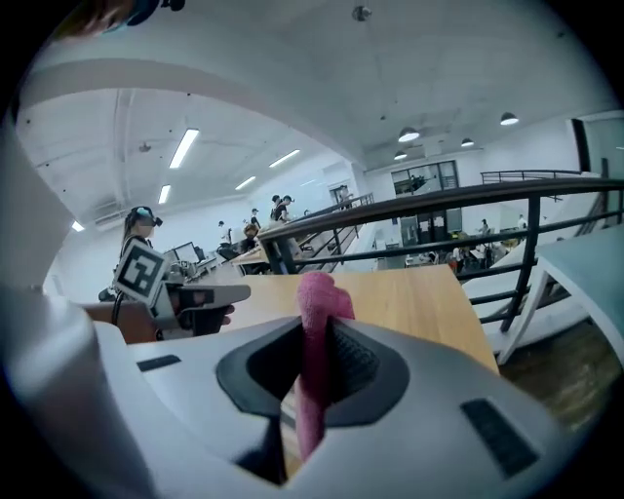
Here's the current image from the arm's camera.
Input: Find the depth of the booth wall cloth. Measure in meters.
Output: booth wall cloth not visible
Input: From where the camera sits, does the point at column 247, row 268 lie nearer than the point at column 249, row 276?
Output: no
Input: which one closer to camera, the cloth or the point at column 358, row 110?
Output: the cloth
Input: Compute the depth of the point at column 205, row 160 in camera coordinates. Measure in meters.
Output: 3.29 m
